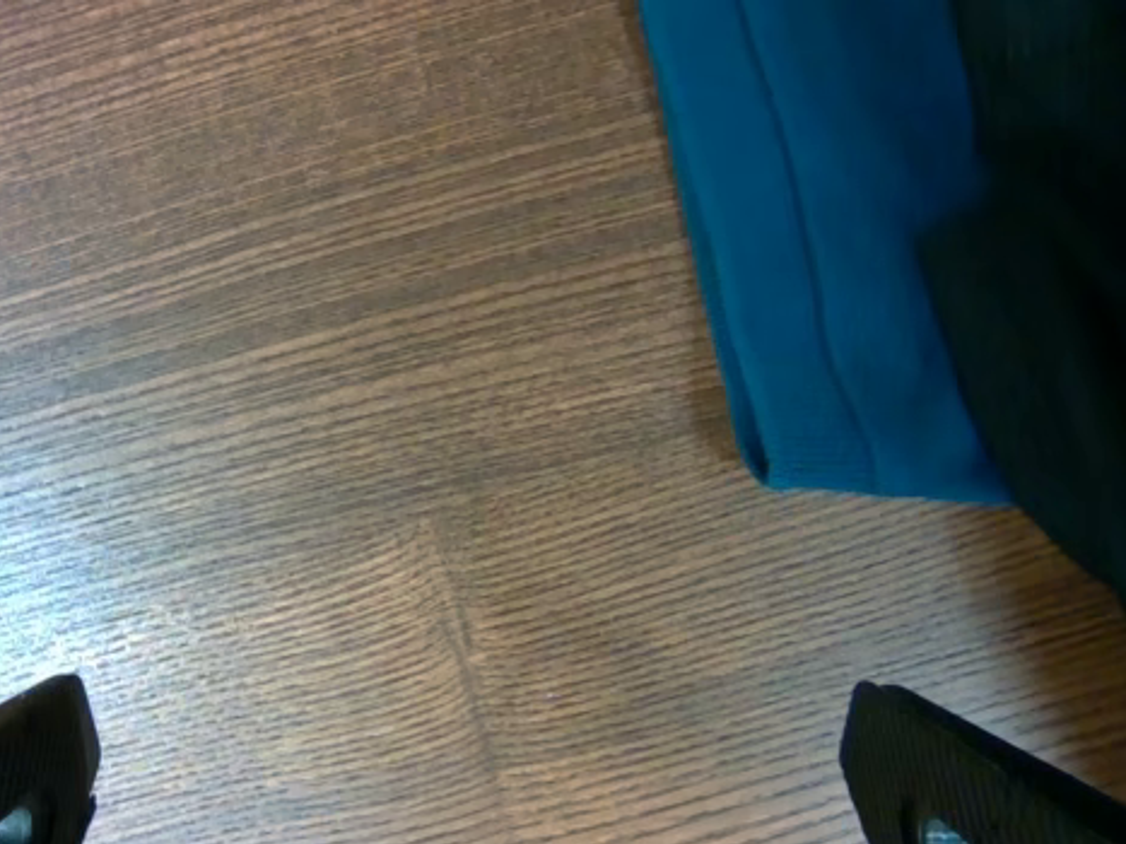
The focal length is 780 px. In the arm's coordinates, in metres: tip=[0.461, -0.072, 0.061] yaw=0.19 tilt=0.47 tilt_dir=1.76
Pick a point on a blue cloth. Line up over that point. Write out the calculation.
Blue cloth: at (813, 85)
Spot straight below the gripper: (487, 611)
Offset right in the picture ≈ 0.065 m
Offset up in the picture ≈ 0.108 m
Picture right, in the arm's axes = (cos(yaw), sin(yaw)) = (cos(0.19), sin(0.19)) = (0.982, 0.189)
Picture up, in the arm's axes = (-sin(yaw), cos(yaw)) = (-0.189, 0.982)
Move = offset right × picture right + offset up × picture up = 0.065 × (0.982, 0.189) + 0.108 × (-0.189, 0.982) = (0.043, 0.118) m
Goal = tip + move = (0.461, -0.072) + (0.043, 0.118) = (0.504, 0.046) m
Distance to move = √(0.043² + 0.118²) = 0.126 m
Lined up already (within 0.02 m)? 0.126 ≥ 0.02, so no
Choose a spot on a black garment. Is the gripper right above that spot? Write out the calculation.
Black garment: at (1098, 273)
Spot straight below the gripper: (487, 611)
Offset right in the picture ≈ 0.107 m
Offset up in the picture ≈ 0.065 m
Picture right, in the arm's axes = (cos(yaw), sin(yaw)) = (cos(0.19), sin(0.19)) = (0.982, 0.189)
Picture up, in the arm's axes = (-sin(yaw), cos(yaw)) = (-0.189, 0.982)
Move = offset right × picture right + offset up × picture up = 0.107 × (0.982, 0.189) + 0.065 × (-0.189, 0.982) = (0.093, 0.084) m
Goal = tip + move = (0.461, -0.072) + (0.093, 0.084) = (0.554, 0.012) m
Distance to move = √(0.093² + 0.084²) = 0.125 m
Lined up (within 0.02 m)? 0.125 ≥ 0.02, so no
